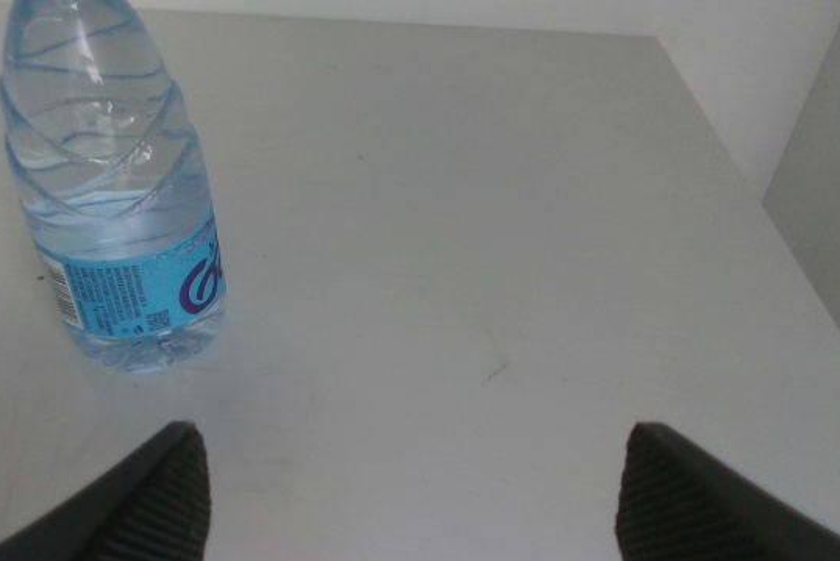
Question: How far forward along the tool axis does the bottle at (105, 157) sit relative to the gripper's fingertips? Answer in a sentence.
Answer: Moving straight along its axis, the tool tip reaches the level of the bottle at (105, 157) after 12.3 cm.

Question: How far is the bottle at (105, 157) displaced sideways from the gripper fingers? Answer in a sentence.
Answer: Laterally, the bottle at (105, 157) lies away from the gripper tips by 9.4 cm to the left.

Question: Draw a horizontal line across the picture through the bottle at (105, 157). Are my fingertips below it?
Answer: Yes.

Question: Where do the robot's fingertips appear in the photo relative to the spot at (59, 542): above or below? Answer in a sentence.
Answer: In the photo, the robot's fingertips are above the spot at (59, 542).

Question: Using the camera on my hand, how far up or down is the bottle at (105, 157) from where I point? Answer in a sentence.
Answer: The up/down offset of the bottle at (105, 157) from the tool axis, in the end effector's frame, is 3.0 cm up.

